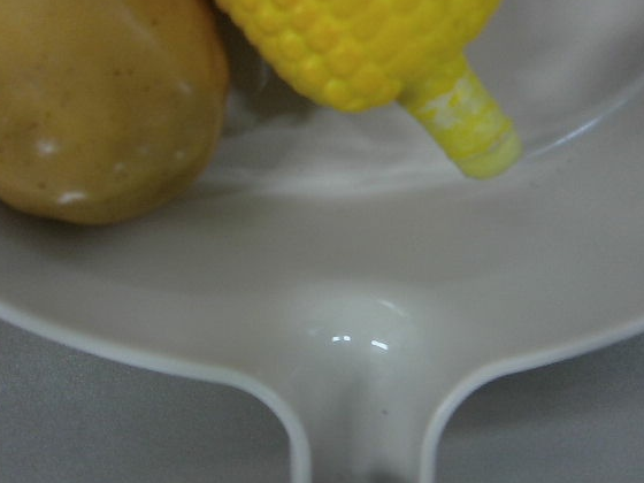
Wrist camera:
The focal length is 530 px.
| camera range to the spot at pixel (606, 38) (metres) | 0.149 |
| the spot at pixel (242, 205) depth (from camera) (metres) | 0.163 |
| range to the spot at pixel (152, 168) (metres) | 0.123 |
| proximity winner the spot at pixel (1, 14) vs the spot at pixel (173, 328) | spot at pixel (1, 14) |
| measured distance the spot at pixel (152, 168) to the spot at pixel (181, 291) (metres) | 0.032 |
